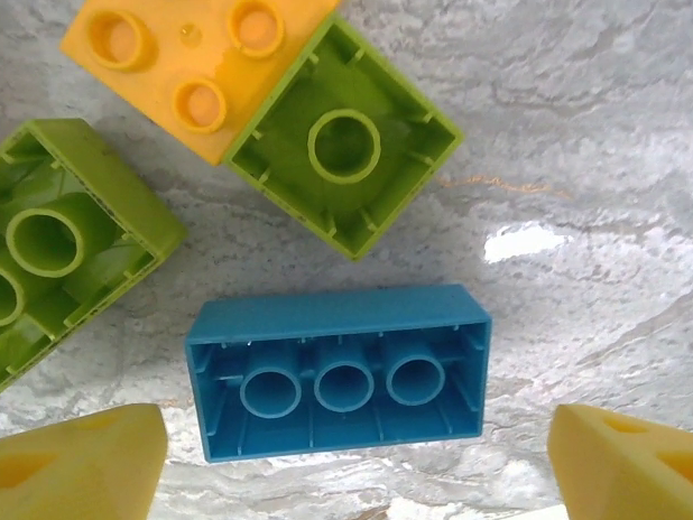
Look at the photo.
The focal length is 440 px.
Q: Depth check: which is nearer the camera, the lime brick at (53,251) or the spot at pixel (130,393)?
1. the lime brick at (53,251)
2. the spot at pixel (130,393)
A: 1. the lime brick at (53,251)
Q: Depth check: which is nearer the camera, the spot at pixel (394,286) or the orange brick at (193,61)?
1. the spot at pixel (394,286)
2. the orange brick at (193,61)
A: 2. the orange brick at (193,61)
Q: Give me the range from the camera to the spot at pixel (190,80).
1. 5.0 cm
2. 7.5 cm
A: 2. 7.5 cm
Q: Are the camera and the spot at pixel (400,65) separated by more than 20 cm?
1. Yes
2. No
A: 2. No
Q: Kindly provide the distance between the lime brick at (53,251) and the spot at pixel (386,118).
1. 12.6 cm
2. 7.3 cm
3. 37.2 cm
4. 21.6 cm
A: 2. 7.3 cm
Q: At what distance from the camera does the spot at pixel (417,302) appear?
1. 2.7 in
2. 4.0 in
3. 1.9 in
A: 2. 4.0 in
